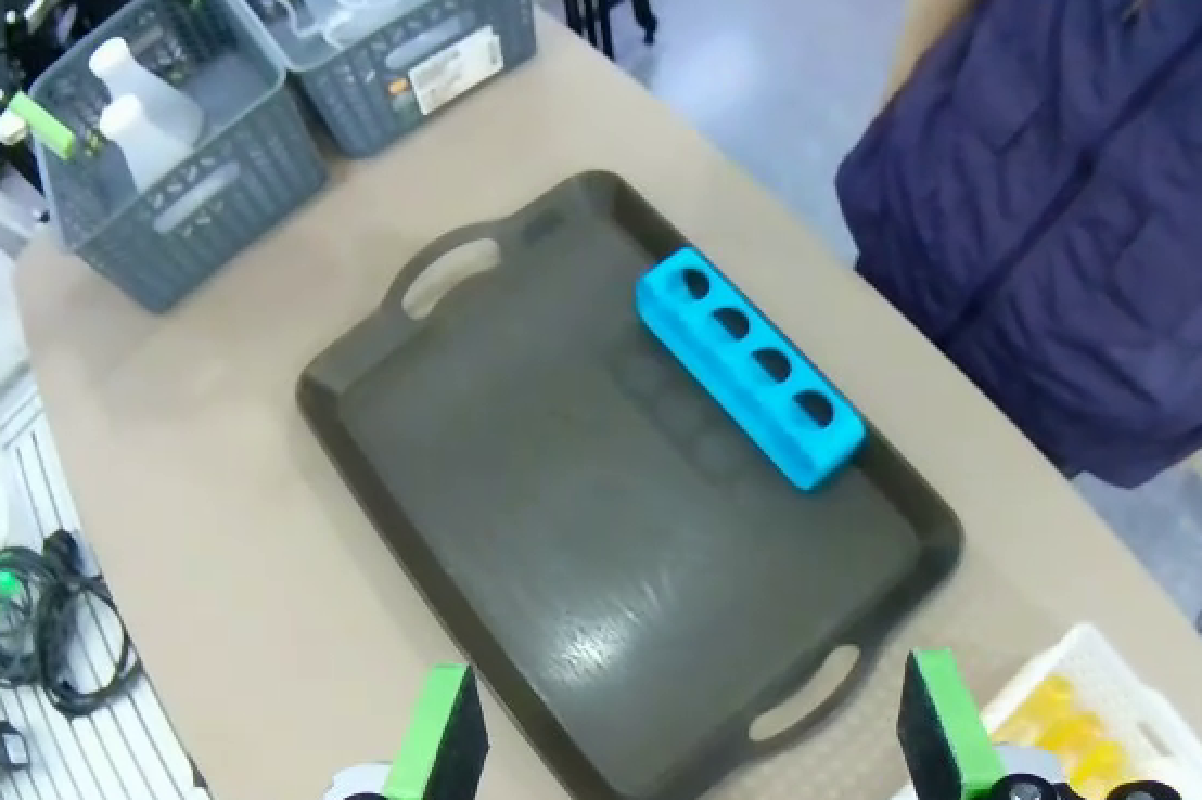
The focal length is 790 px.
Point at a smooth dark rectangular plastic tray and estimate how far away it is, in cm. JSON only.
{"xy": [528, 571], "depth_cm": 49.0}
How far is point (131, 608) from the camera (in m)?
0.485
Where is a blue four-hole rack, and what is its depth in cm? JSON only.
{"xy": [749, 367], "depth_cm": 48.2}
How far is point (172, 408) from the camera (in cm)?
54.1
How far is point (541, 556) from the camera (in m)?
0.493
